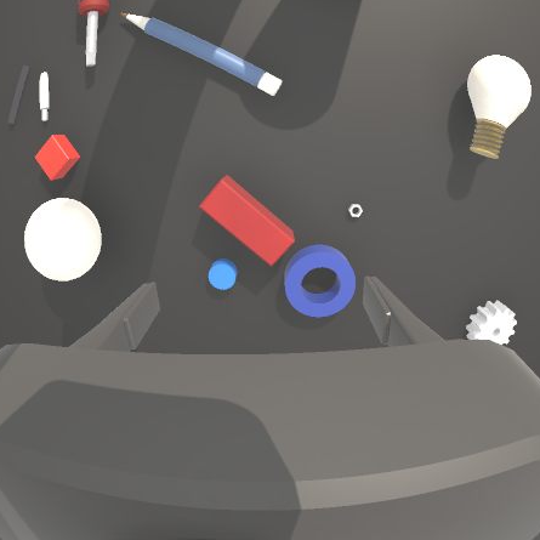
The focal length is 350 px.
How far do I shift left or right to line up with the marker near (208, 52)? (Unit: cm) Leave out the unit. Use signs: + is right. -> -4.3
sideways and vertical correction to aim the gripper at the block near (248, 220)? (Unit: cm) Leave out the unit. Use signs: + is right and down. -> -1.3, -0.4
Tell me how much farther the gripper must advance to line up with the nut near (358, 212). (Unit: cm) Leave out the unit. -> 14.2
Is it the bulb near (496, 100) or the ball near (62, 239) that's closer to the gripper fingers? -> ball
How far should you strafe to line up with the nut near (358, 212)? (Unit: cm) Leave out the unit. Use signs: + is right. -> 7.3
